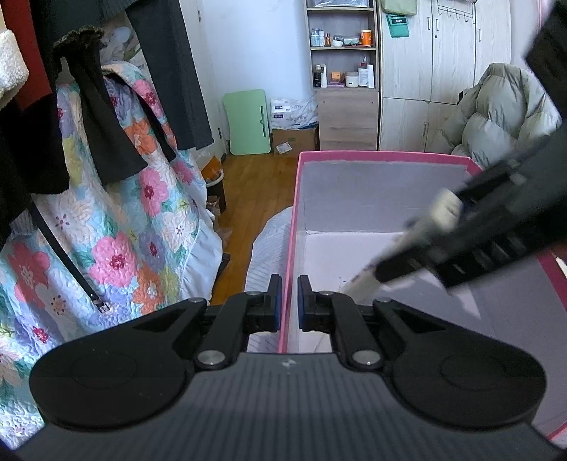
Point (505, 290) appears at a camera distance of 18.3 centimetres.
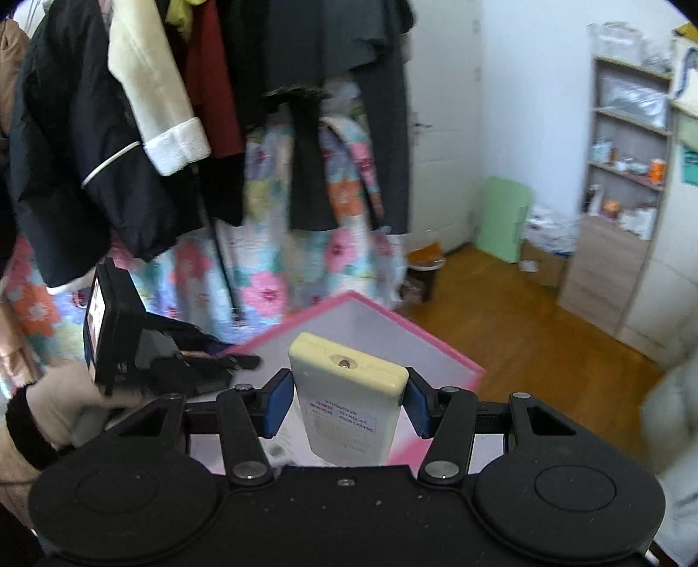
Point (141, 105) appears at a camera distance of 37.4 centimetres.
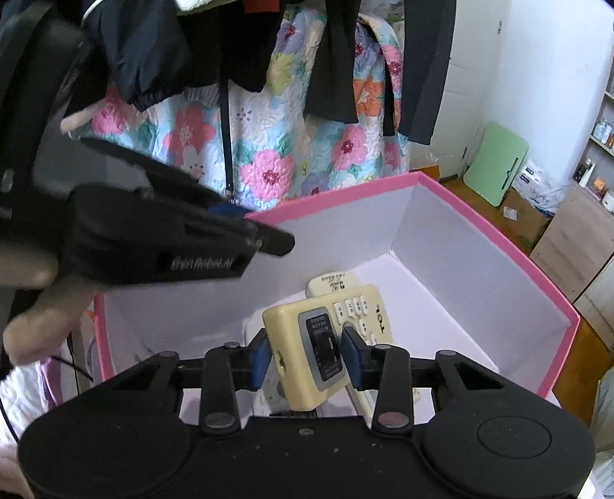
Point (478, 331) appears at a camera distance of 25.4 centimetres.
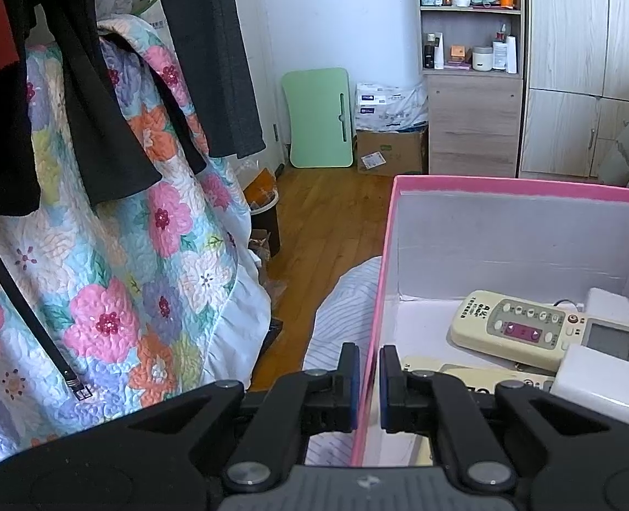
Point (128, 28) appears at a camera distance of 70.5 centimetres.
